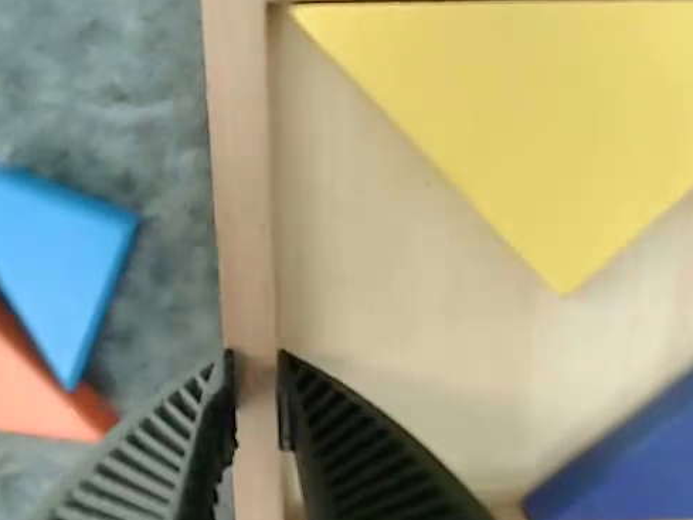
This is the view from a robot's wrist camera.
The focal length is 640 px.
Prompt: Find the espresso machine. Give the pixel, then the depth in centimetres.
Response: no espresso machine in view

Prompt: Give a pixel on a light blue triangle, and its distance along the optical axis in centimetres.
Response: 41,248, 10.5 centimetres

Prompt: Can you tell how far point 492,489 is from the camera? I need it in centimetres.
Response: roughly 13.7 centimetres

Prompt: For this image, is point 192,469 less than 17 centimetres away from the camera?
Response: yes

